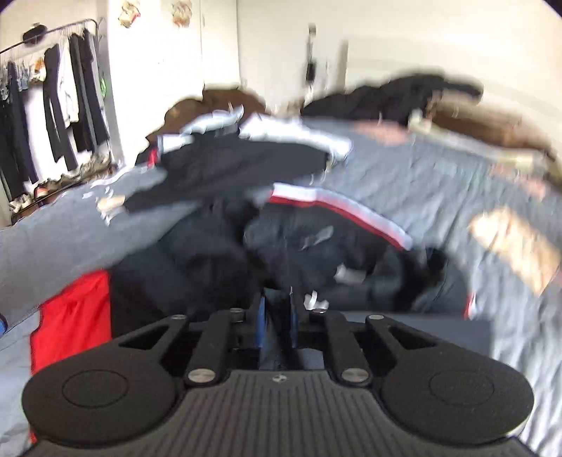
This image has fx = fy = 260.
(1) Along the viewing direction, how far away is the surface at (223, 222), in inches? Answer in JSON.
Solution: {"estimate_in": 12.2}
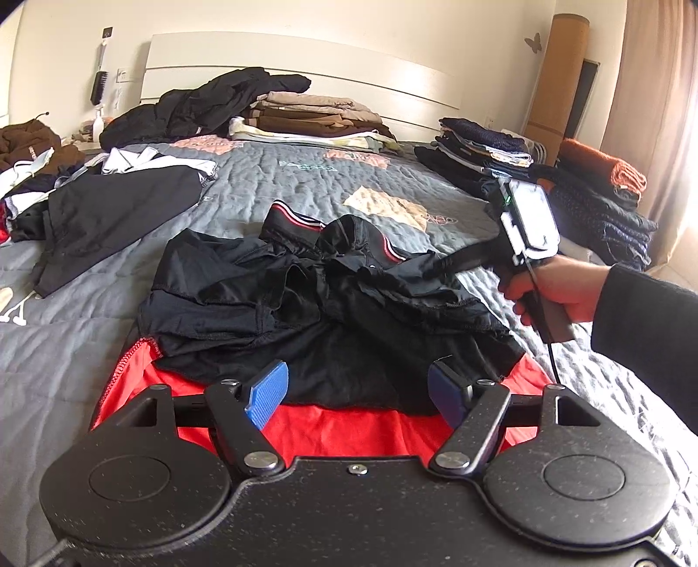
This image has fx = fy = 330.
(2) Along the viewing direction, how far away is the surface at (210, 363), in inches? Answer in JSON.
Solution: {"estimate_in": 10.1}
